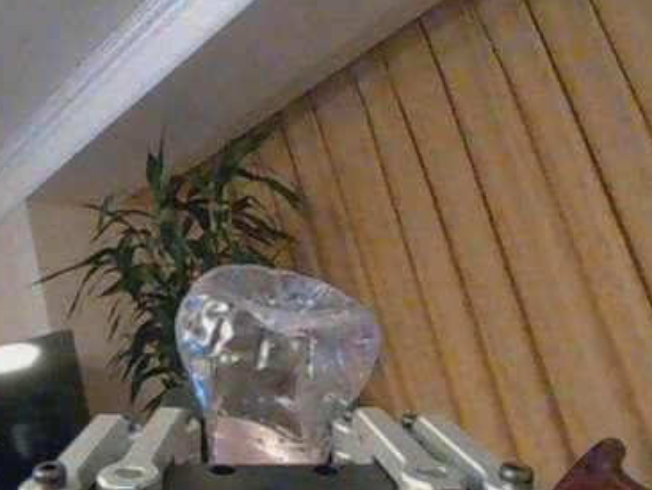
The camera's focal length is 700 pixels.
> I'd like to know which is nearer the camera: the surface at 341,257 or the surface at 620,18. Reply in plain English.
Looking at the surface at 341,257 and the surface at 620,18, the camera sits closer to the surface at 620,18.
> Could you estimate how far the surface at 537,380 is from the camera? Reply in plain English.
The surface at 537,380 has a depth from the camera of 2.31 metres.
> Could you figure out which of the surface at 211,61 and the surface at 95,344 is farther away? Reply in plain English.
In terms of distance to the camera, between the surface at 211,61 and the surface at 95,344 the larger belongs to the surface at 95,344.
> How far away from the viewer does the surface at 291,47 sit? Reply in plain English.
The surface at 291,47 has a depth from the camera of 2.32 metres.
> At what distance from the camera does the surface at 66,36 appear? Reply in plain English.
The surface at 66,36 has a depth from the camera of 2.22 metres.
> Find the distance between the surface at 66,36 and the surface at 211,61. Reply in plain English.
The distance separating the surface at 66,36 and the surface at 211,61 is roughly 0.50 metres.
